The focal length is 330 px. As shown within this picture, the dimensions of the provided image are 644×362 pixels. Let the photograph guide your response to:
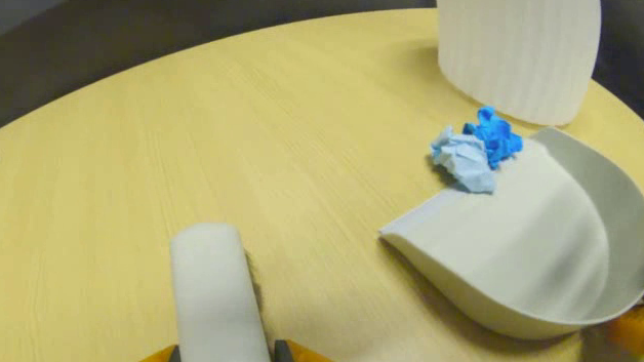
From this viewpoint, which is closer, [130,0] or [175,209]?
[175,209]

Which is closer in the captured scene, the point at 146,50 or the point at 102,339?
the point at 102,339

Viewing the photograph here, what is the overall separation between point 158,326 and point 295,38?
0.490 metres

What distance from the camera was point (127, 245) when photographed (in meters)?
0.200

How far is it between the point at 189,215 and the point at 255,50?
34.3 centimetres

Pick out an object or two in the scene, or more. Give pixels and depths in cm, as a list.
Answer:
- pale wood-grain counter (104,187): 24.6 cm
- small broom (220,321): 11.9 cm

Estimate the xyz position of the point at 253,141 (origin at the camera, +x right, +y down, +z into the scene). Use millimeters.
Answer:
(-60, -41, 287)

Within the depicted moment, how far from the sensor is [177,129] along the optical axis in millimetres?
307

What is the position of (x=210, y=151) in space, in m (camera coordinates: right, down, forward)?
(-0.098, -0.031, 0.278)

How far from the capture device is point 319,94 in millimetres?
343

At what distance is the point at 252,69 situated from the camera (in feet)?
1.320

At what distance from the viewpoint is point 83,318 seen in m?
0.152

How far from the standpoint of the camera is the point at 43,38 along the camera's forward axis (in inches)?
12.72

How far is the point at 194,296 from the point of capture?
0.415ft

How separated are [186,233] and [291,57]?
352mm

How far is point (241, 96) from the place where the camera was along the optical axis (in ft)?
1.143

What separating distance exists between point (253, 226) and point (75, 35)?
460mm
